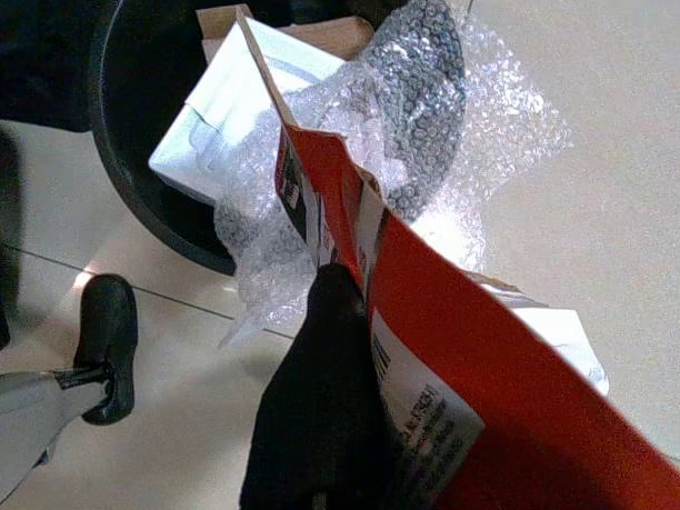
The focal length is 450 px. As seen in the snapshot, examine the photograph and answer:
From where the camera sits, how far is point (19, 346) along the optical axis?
0.54 meters

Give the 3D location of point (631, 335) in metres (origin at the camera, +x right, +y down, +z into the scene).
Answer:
(0.349, 0.096, 0.537)

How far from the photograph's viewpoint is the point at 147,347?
539 mm

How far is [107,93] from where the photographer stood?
280 millimetres

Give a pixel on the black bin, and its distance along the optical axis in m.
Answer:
(129, 157), 0.294 m

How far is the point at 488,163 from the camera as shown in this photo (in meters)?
0.27

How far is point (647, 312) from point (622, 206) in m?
0.13

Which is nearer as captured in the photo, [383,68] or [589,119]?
[383,68]

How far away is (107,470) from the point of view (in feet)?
1.79

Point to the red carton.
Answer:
(450,358)

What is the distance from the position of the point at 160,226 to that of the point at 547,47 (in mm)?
467

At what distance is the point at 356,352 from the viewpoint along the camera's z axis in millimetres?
65

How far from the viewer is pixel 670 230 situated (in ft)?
1.73

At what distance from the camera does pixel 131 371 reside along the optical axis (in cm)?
53.7

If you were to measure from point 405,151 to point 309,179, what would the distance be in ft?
0.48

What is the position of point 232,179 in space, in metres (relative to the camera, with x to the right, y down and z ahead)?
(-0.069, -0.049, 0.291)

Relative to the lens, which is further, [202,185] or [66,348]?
[66,348]

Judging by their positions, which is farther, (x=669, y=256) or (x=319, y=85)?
(x=669, y=256)
